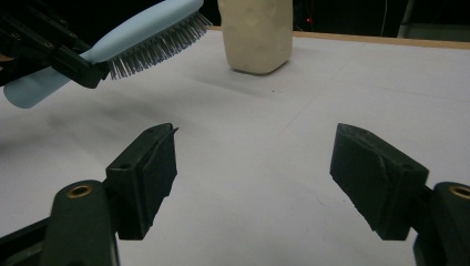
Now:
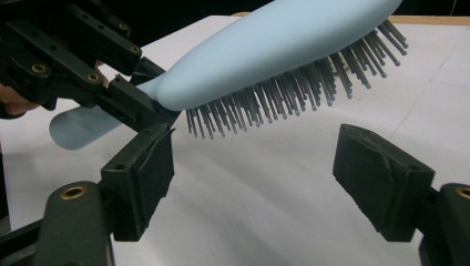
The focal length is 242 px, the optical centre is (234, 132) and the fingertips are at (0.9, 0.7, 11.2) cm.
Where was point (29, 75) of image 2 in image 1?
[10, 38]
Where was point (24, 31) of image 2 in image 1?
[3, 16]
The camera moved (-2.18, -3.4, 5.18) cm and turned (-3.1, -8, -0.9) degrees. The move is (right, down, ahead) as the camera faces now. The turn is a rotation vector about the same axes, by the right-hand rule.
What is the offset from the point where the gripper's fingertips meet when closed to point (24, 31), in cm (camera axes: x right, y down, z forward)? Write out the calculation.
In image 1: (3, 16)
Lens distortion: small
With the camera's turn undone = (3, 16) rotated by (3.1, 8, 0.9) degrees = (57, 10)
Shift in x = 57 - 24 = 33 px
Pixels from centre = 57 - 234 = -177 px
Depth = (focal length * move right - pixels from centre * move ahead) / shift = (242 * (-2.18) - (-177) * 5.18) / 33 = (-527.56 - (-916.86)) / 33 = 389.3 / 33 = 11.8 cm
Right of the camera = (x - centre x) * depth / focal length = (24 - 234) * 11.8 / 242 = -10.2 cm
Down from the camera = (y - centre y) * depth / focal length = (31 - 132) * 11.8 / 242 = -4.9 cm
From the fingertips = (right, down, depth) - fingertips = (-10.2, -4.9, 11.8) - (0.9, 0.7, 11.2) = (-11.1, -5.6, 0.6) cm
Between the fingers? no
